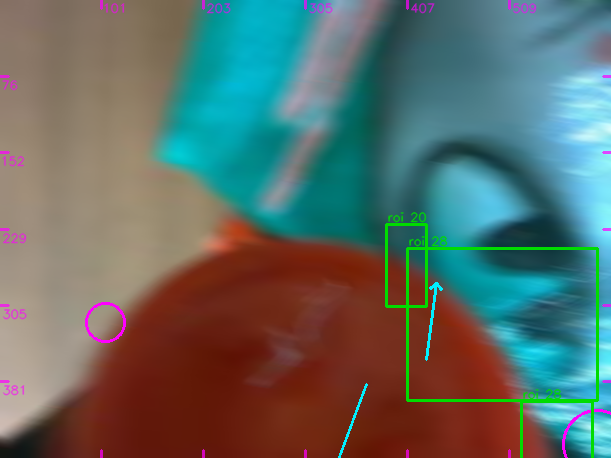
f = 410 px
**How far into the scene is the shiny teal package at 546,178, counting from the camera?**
11.6 cm

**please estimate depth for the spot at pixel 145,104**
19.2 cm

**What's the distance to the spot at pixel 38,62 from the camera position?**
22.4 cm

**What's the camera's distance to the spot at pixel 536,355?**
12.4 cm

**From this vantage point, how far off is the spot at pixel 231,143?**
15.4 cm

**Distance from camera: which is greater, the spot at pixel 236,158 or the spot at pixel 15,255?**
The spot at pixel 15,255

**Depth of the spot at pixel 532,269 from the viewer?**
12.1 cm

